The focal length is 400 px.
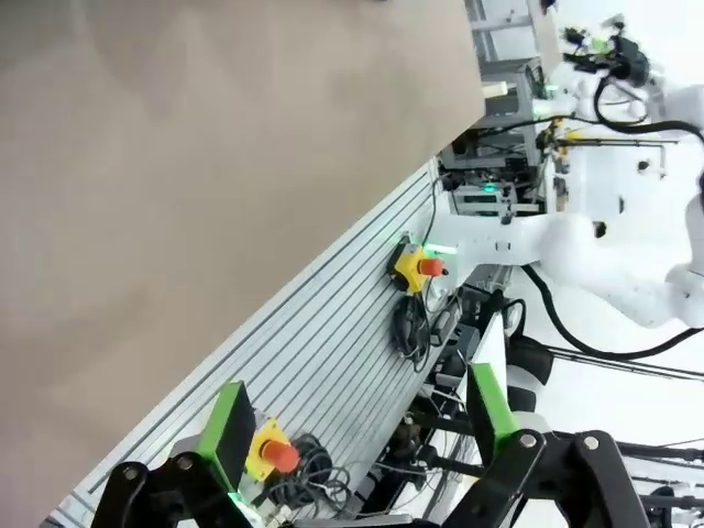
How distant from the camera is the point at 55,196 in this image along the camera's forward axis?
0.212 metres

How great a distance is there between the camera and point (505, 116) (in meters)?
2.264

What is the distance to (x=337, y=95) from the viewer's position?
0.445 metres

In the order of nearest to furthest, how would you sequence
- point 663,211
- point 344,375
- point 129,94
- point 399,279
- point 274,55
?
point 129,94 → point 274,55 → point 344,375 → point 399,279 → point 663,211

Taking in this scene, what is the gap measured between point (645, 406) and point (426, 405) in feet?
7.732

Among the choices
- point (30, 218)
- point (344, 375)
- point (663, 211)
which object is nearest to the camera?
point (30, 218)

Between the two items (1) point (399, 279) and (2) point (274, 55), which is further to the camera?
(1) point (399, 279)

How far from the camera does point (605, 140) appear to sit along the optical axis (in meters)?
2.298

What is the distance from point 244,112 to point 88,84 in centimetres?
15.1

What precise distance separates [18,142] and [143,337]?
174 mm

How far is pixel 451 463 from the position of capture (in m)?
0.871

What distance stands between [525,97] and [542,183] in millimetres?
563

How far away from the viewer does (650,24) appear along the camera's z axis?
6.676ft

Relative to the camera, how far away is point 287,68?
376mm

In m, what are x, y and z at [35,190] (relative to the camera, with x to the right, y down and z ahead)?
(-0.209, -0.052, 0.199)

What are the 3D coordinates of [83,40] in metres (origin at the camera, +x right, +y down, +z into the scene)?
(-0.193, -0.164, 0.203)

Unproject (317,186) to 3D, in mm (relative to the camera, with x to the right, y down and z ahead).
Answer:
(-40, -93, 434)

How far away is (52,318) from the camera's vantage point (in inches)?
8.53

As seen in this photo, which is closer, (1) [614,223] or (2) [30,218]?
(2) [30,218]

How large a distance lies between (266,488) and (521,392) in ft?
5.236

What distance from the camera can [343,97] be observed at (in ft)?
1.493

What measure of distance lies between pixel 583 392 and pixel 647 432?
24.13 inches

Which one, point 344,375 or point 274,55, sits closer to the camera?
point 274,55
